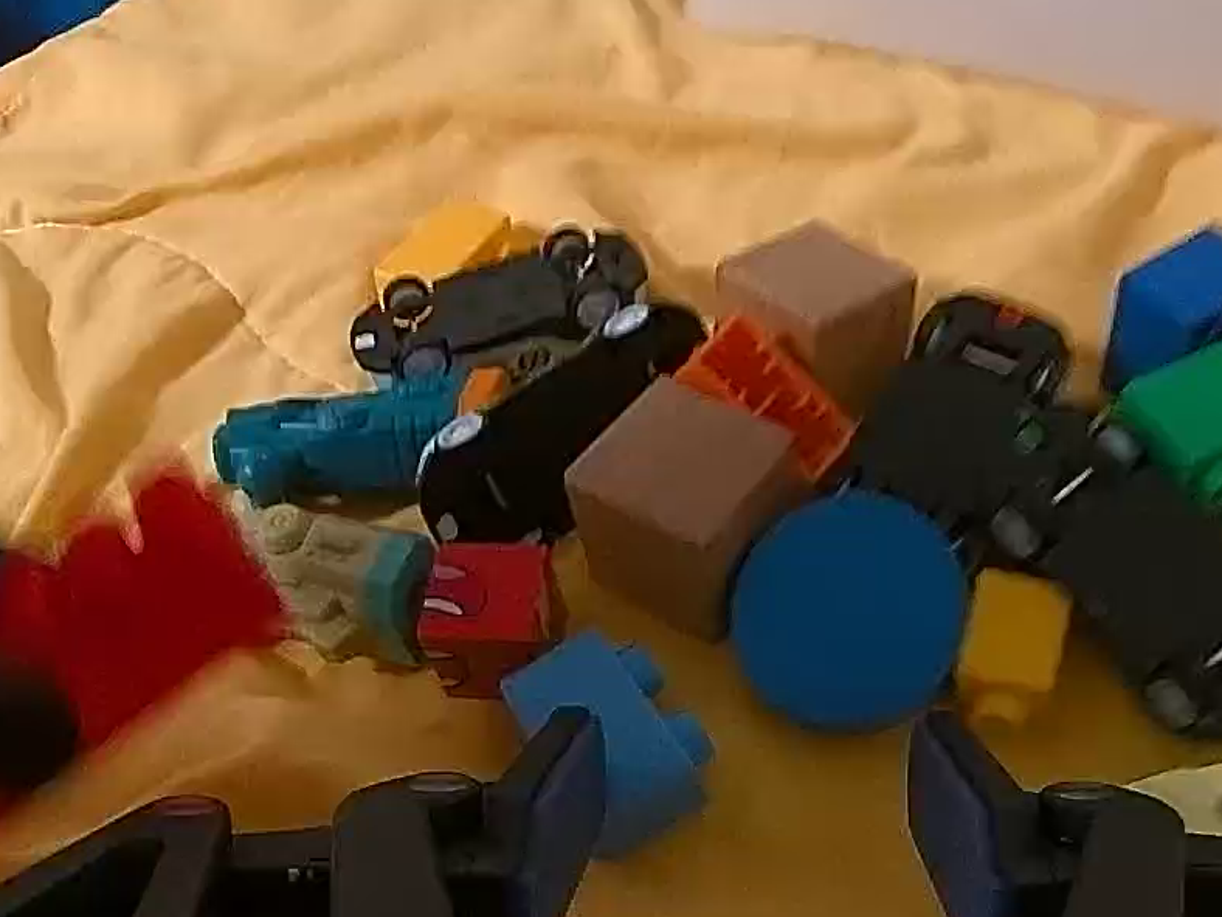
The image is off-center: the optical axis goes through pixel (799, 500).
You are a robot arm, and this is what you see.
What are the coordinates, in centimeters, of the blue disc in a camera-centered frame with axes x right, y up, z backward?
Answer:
[1.3, -1.9, -18.5]
